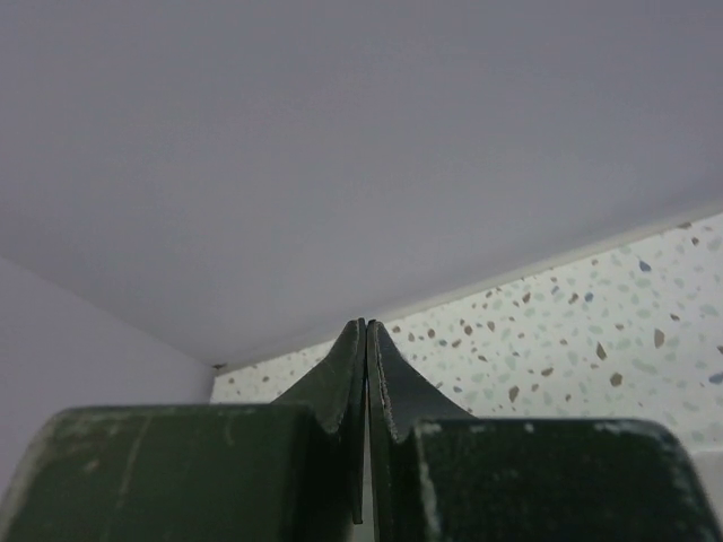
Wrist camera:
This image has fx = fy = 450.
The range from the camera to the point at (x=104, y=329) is 92.2 cm.
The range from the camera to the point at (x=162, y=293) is 86.6 cm.
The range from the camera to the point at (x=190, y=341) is 101.5 cm.
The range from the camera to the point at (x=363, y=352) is 11.4 cm.
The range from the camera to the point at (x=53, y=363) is 81.7 cm.
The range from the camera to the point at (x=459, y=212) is 69.0 cm.
